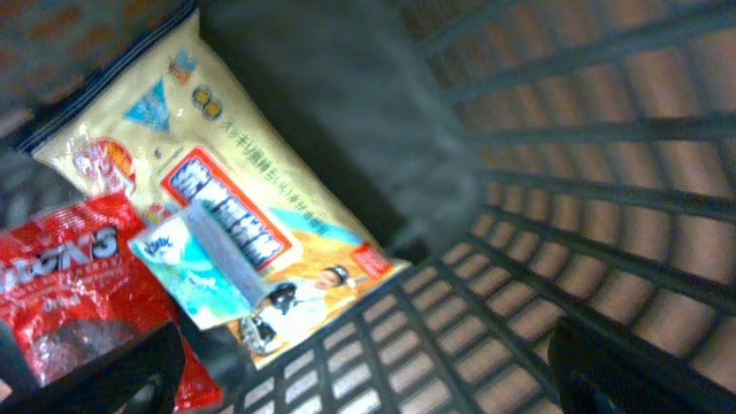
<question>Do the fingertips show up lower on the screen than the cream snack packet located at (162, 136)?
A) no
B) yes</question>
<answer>B</answer>
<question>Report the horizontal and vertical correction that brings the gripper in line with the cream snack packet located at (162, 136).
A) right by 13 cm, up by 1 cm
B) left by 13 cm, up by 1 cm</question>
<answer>B</answer>
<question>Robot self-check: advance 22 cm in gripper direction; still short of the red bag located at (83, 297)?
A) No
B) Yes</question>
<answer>A</answer>
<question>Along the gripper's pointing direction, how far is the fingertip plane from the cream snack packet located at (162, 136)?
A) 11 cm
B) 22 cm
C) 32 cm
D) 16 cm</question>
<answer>D</answer>
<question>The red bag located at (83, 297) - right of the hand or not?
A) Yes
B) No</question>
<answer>B</answer>
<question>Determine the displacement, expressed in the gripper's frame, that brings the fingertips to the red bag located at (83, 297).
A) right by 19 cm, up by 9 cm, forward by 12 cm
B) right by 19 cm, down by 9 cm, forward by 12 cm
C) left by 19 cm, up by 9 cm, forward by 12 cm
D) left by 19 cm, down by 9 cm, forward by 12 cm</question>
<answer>D</answer>
